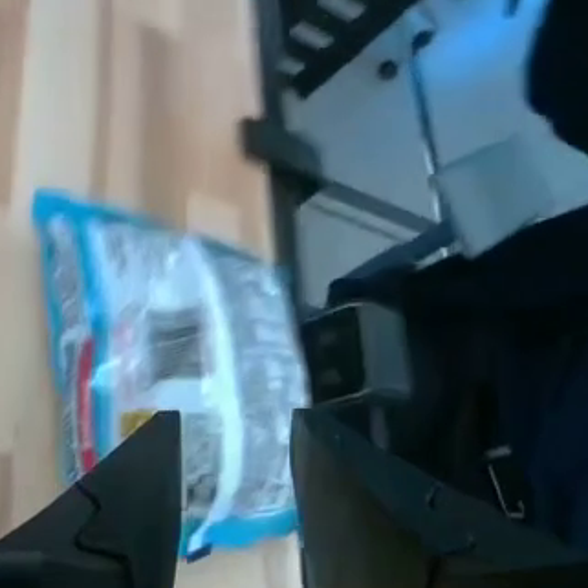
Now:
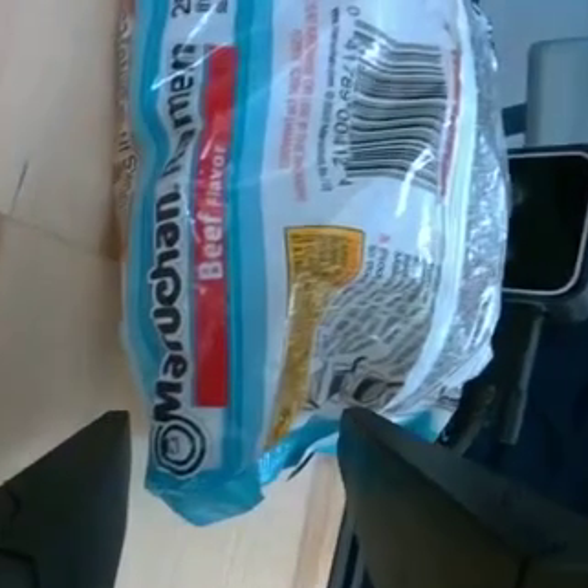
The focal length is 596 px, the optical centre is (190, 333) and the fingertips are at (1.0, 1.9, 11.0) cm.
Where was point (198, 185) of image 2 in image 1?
[79, 407]
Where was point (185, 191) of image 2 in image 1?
[74, 410]
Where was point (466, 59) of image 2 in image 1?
[214, 306]
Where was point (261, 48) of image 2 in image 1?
[103, 336]
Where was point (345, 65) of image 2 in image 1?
[145, 331]
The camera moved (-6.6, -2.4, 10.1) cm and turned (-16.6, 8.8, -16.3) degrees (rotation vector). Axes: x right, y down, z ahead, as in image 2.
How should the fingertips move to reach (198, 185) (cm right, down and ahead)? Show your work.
In image 1: (79, 407)
Lens distortion: small
Corrected for the turn = (79, 407) rotated by (16.6, -8.8, 16.3) degrees = (-13, 184)
Disparity in x = -13 − 198 = -211 px
Pixels from centre = -13 − 190 = -203 px
Depth = (focal length × move right − pixels from centre × move ahead) ÷ disparity = (596 × (-6.6) − (-203) × 10.1) ÷ (-211) = (-3933.6 − (-2050.3)) ÷ (-211) = -1883.3 ÷ (-211) = 8.9 cm
Right of the camera = (x − centre x) × depth ÷ focal length = (198 − 190) × 8.9 ÷ 596 = 0.1 cm
Down from the camera = (y − centre y) × depth ÷ focal length = (185 − 333) × 8.9 ÷ 596 = -2.2 cm
From the fingertips = (right, down, depth) − fingertips = (0.1, -2.2, 8.9) − (1.0, 1.9, 11.0) = (-0.9, -4.1, -2.1) cm
Between the fingers? no
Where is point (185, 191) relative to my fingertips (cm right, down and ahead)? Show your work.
In image 1: (74, 410)
Lens distortion: small
Corrected for the turn = (74, 410) rotated by (16.6, -8.8, 16.3) degrees = (-19, 186)
Disparity in x = -19 − 185 = -204 px
Pixels from centre = -19 − 190 = -209 px
Depth = (focal length × move right − pixels from centre × move ahead) ÷ disparity = (596 × (-6.6) − (-209) × 10.1) ÷ (-204) = (-3933.6 − (-2110.9)) ÷ (-204) = -1822.7 ÷ (-204) = 8.9 cm
Right of the camera = (x − centre x) × depth ÷ focal length = (185 − 190) × 8.9 ÷ 596 = -0.1 cm
Down from the camera = (y − centre y) × depth ÷ focal length = (191 − 333) × 8.9 ÷ 596 = -2.1 cm
From the fingertips = (right, down, depth) − fingertips = (-0.1, -2.1, 8.9) − (1.0, 1.9, 11.0) = (-1.1, -4.0, -2.1) cm
Between the fingers? no
